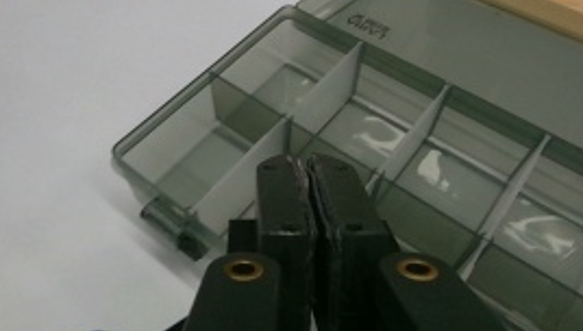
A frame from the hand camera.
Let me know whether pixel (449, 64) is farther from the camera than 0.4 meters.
no
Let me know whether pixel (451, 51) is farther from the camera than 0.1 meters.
yes
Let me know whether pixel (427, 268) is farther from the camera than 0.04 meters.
yes
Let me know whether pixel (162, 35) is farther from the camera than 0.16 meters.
yes
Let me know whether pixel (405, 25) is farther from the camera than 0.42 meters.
no
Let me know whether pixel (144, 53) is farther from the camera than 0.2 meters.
yes
